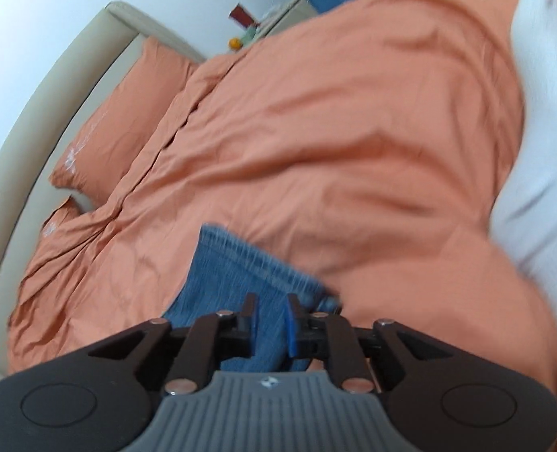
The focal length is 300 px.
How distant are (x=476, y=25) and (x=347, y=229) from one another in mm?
250

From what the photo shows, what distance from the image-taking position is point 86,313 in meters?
0.566

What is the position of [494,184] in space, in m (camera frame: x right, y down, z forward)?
(0.134, -0.026, 0.150)

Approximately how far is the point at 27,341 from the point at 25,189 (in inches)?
25.18

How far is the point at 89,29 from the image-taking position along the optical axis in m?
0.925

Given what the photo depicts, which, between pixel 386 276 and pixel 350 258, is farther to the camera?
pixel 350 258

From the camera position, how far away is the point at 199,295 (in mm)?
277

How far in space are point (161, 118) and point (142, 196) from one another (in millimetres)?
397

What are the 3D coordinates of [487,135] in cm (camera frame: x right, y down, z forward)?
(14.5, -6.3, 16.5)

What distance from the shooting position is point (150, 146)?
2.677 feet

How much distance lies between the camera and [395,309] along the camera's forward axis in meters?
0.148

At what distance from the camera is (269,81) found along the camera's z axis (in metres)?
0.434

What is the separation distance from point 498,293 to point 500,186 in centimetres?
7.7

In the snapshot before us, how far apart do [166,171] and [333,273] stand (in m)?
0.424

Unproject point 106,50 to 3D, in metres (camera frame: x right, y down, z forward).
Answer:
(-0.752, -0.778, 0.997)

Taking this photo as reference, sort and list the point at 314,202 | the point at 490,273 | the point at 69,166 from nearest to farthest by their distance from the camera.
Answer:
the point at 490,273, the point at 314,202, the point at 69,166

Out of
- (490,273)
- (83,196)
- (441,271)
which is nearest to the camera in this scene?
(490,273)

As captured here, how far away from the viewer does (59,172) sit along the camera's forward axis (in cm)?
92.3

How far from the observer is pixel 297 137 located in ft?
0.876

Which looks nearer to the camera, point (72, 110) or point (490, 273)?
point (490, 273)

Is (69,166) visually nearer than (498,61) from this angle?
No

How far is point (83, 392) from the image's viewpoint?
4.6 cm

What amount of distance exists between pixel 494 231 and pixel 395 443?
0.459 ft
